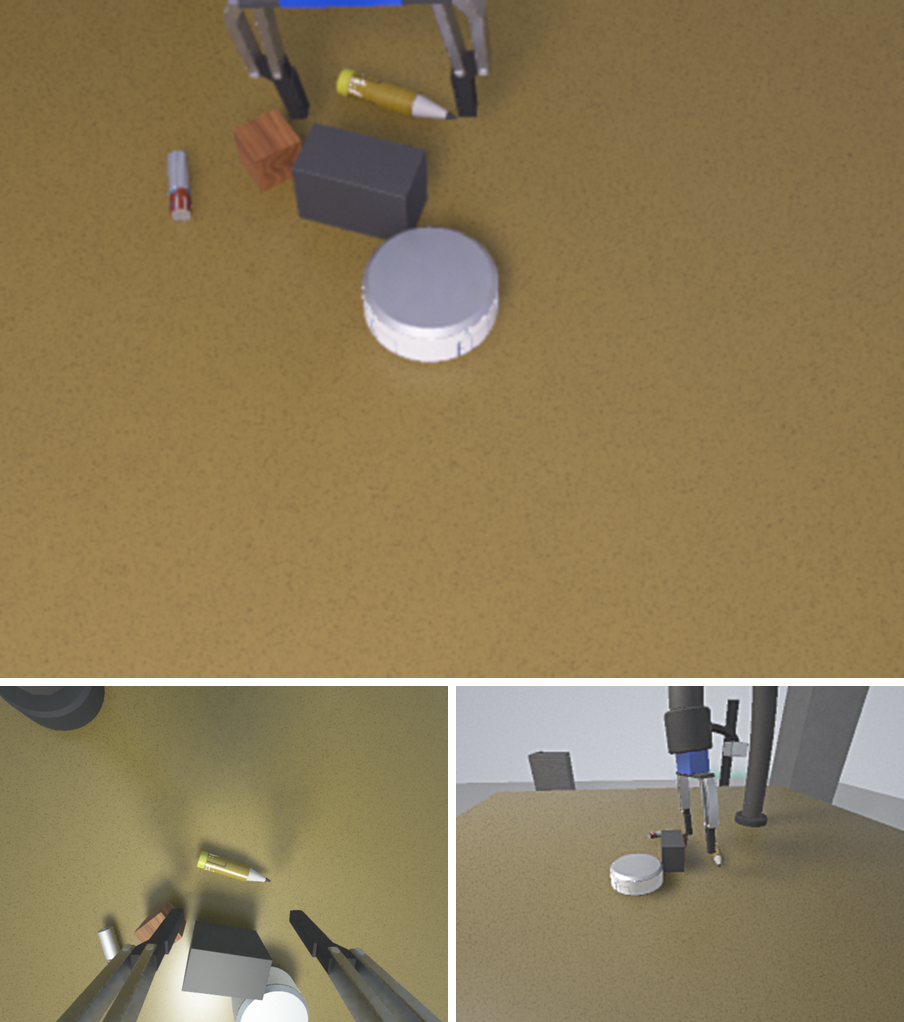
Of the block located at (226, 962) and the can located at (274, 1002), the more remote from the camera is the can.
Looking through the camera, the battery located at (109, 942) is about 170 mm away.
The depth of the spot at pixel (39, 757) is 165 mm.
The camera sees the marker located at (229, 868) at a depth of 173 mm.
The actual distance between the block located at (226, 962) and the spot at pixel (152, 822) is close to 163 mm.
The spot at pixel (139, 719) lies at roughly 173 mm from the camera.
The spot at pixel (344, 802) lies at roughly 203 mm from the camera.
